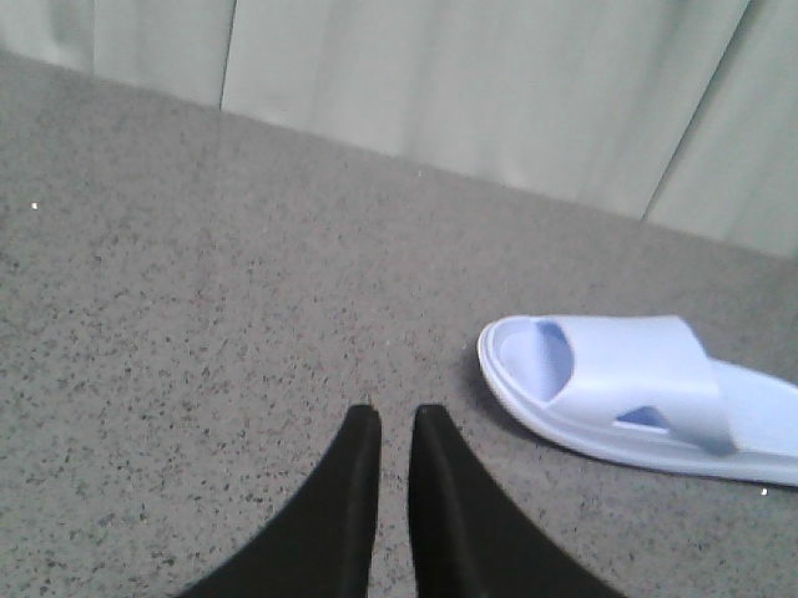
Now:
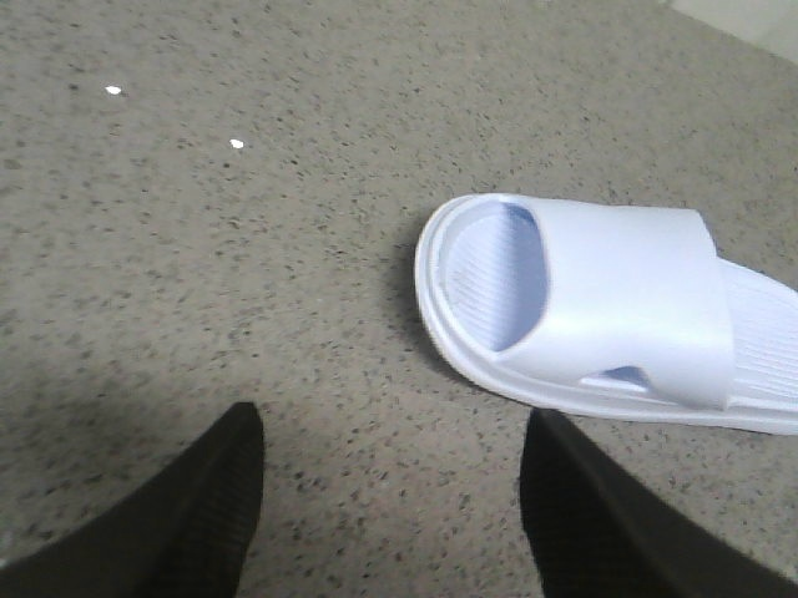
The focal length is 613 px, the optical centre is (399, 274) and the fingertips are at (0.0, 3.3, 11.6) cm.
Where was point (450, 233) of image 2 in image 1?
[499, 335]
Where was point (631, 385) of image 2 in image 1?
[656, 428]
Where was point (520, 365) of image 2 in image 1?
[565, 409]
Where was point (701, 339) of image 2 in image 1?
[695, 385]
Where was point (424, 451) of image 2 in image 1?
[505, 479]
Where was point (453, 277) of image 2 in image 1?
[506, 360]
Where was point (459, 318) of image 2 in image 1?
[516, 381]
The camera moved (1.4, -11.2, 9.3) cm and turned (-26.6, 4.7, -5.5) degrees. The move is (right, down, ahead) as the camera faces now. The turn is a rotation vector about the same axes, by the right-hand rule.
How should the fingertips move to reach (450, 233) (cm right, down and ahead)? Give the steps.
Same point in image 1: (499, 335)
Lens distortion: small
Without the rotation = (499, 335) rotated by (26.6, -4.7, 5.5) degrees = (459, 49)
Disparity in y = 49 - 233 = -184 px
Pixels from centre = 49 - 274 = -225 px
Depth = (focal length * move down - pixels from centre * move ahead) / disparity = (613 * (-11.2) - (-225) * 9.3) / (-184) = (-6865.6 - (-2092.5)) / (-184) = -4773.1 / (-184) = 25.9 cm
Right of the camera = (x - centre x) * depth / focal length = (450 - 399) * 25.9 / 613 = 2.2 cm
Down from the camera = (y - centre y) * depth / focal length = (233 - 274) * 25.9 / 613 = -1.7 cm
From the fingertips = (right, down, depth) - fingertips = (2.2, -1.7, 25.9) - (0.0, 3.3, 11.6) = (2.2, -5.0, 14.3) cm
Would closing now pinch that exact spot? no
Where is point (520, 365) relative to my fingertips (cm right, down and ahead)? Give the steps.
Same point in image 1: (565, 409)
Lens distortion: small
Without the rotation = (565, 409) rotated by (26.6, -4.7, 5.5) degrees = (512, 132)
Disparity in y = 132 - 365 = -233 px
Pixels from centre = 132 - 274 = -142 px
Depth = (focal length * move down - pixels from centre * move ahead) / disparity = (613 * (-11.2) - (-142) * 9.3) / (-233) = (-6865.6 - (-1320.6)) / (-233) = -5545 / (-233) = 23.8 cm
Right of the camera = (x - centre x) * depth / focal length = (520 - 399) * 23.8 / 613 = 4.7 cm
Down from the camera = (y - centre y) * depth / focal length = (365 - 274) * 23.8 / 613 = 3.5 cm
From the fingertips = (right, down, depth) - fingertips = (4.7, 3.5, 23.8) - (0.0, 3.3, 11.6) = (4.7, 0.2, 12.2) cm
Would closing now pinch that exact spot? no
